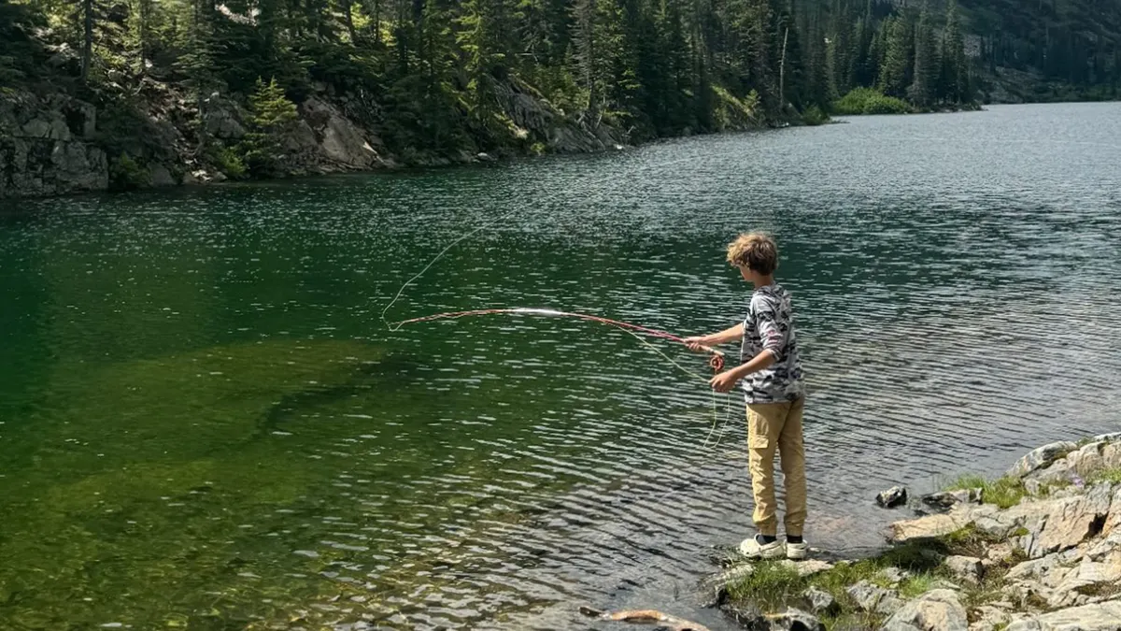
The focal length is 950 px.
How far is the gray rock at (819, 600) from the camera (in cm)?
965.6
